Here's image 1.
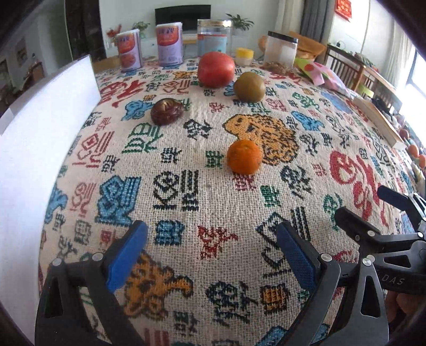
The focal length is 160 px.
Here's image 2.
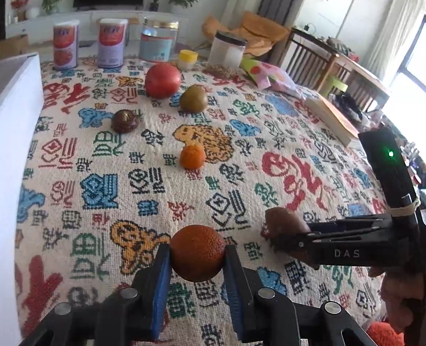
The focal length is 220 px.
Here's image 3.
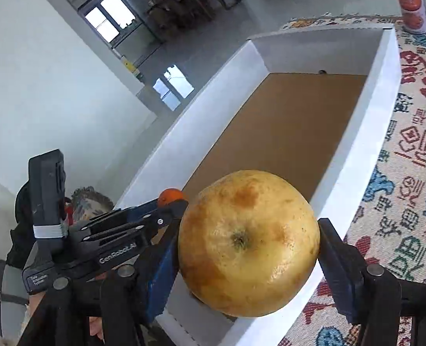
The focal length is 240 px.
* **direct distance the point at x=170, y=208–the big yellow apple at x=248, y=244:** 16.8 centimetres
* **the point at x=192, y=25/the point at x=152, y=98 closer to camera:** the point at x=152, y=98
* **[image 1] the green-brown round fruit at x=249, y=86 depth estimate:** 20.3 centimetres
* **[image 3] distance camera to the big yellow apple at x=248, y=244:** 8.7 centimetres
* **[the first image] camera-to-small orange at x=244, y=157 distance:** 13.6 centimetres
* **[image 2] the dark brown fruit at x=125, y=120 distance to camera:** 29.0 centimetres
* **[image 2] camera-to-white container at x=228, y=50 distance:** 50.8 centimetres
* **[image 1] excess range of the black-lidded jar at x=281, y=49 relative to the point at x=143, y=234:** 19.6 centimetres
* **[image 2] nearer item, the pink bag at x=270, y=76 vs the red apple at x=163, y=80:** the red apple
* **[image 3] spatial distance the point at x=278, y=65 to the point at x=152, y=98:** 255.3 centimetres
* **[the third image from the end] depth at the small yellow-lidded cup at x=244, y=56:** 33.5 centimetres
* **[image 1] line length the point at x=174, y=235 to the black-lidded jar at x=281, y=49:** 46.5 centimetres
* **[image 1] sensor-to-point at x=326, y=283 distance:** 4.6 centimetres
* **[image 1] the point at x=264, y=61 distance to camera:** 35.8 centimetres
